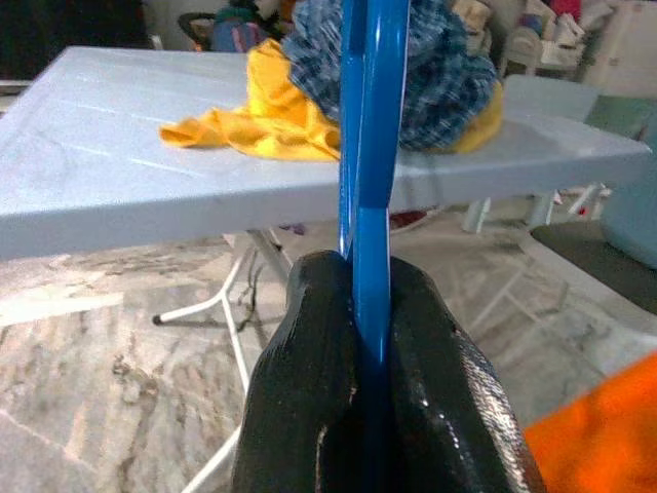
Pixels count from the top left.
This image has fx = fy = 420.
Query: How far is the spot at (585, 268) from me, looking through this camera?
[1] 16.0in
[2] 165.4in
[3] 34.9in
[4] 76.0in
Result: [3] 34.9in
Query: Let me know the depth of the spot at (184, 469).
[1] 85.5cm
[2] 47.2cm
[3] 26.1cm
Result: [1] 85.5cm
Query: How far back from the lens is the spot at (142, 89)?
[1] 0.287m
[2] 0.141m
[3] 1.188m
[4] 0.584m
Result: [4] 0.584m
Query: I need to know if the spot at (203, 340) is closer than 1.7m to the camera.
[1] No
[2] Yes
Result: [2] Yes
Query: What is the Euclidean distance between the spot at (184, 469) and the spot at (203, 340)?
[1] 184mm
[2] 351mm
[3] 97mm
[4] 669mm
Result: [2] 351mm
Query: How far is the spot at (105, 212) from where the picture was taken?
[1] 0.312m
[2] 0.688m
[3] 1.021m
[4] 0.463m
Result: [1] 0.312m
